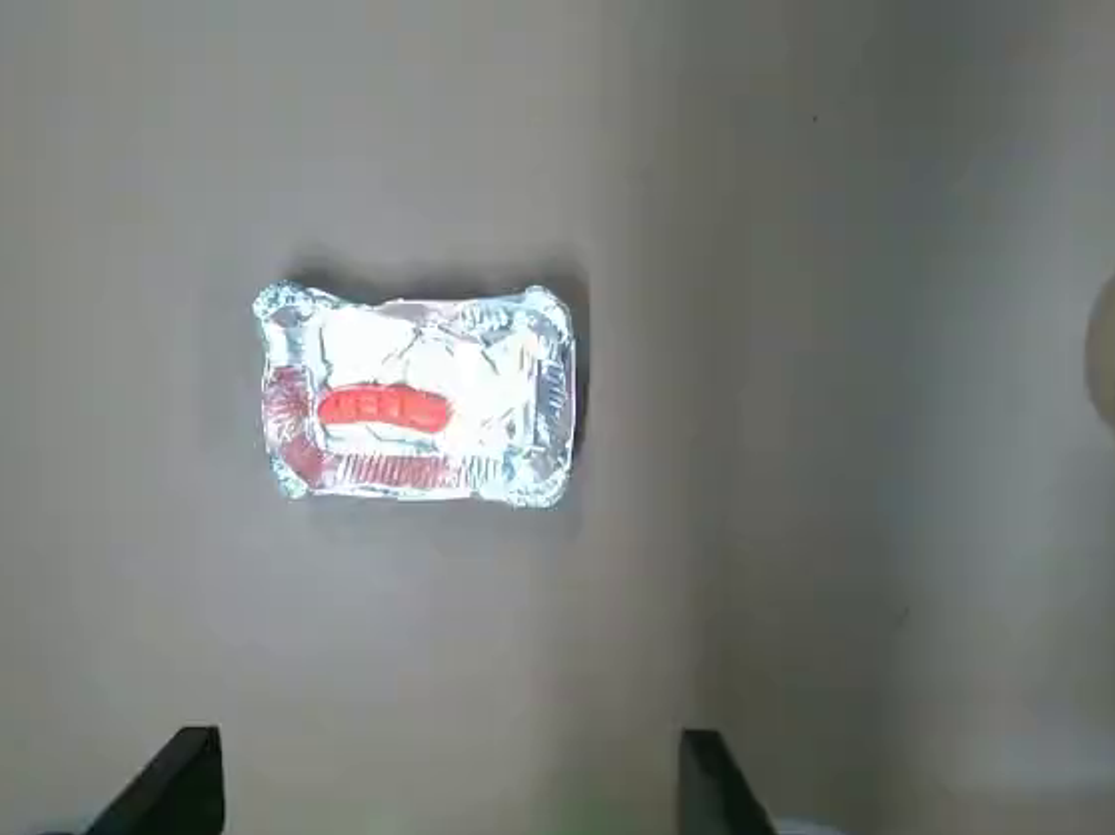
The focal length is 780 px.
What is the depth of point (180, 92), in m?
0.546
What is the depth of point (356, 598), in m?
0.648
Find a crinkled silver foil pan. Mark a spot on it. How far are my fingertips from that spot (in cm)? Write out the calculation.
Where the fingertips would meet: pixel (456, 742), depth ≈ 15.6 cm
Crinkled silver foil pan: pixel (526, 388), depth ≈ 58.3 cm
Forward = object depth − fingertip depth = 58.3 − 15.6 = 42.7 cm
Right of the fingertips ≈ 3.0 cm
Down from the fingertips ≈ -12.7 cm
Straight-line distance = √(forward² + right² + down²) = √(42.7² + 3.0² + (-12.7)²) = 44.6 cm
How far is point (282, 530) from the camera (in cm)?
63.3
